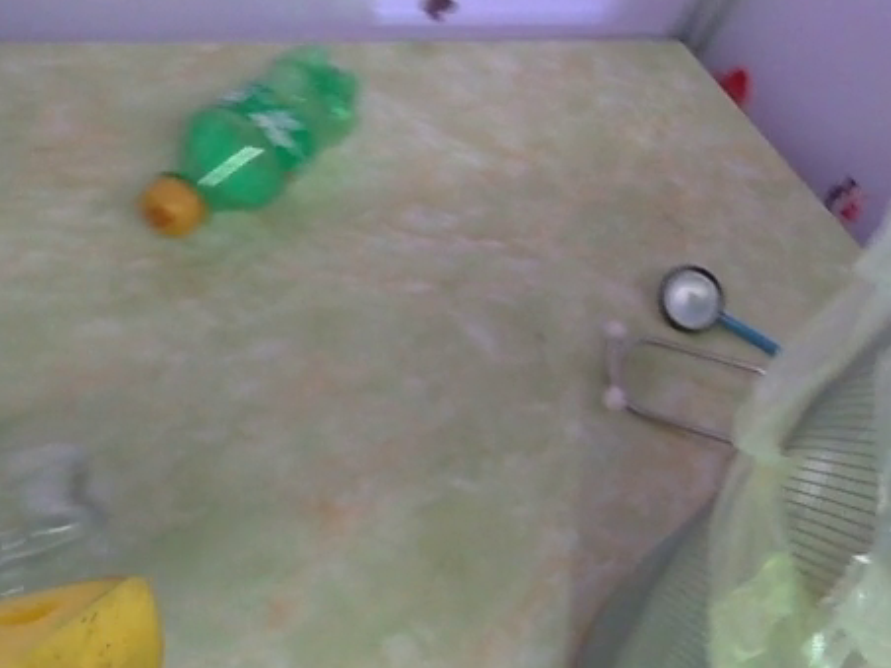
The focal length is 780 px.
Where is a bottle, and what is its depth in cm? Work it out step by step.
Position in the image: (245, 146)
Edges: (219, 103), (278, 192)
Size in the image = sqrt((278 - 219)**2 + (192 - 103)**2) = 107 px
True size ~ 5.5 cm
Depth = focal length * true size / size in the image = 780 * 5.5 / 107 = 40.1 cm
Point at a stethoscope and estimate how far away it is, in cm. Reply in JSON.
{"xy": [692, 298], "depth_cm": 52.6}
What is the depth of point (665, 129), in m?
0.68
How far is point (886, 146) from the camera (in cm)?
70.8
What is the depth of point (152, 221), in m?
0.40
